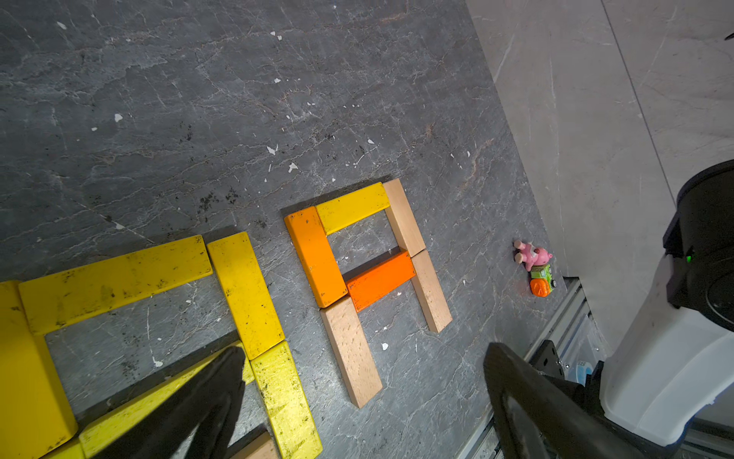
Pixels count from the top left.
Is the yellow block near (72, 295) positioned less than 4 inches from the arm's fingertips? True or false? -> false
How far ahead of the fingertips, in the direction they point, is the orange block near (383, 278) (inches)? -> about 6.2 inches
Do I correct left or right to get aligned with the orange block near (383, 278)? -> right
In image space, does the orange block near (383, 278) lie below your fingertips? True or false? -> false
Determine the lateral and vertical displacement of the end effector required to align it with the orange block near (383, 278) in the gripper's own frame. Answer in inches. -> right: 0.8 inches / down: 3.5 inches
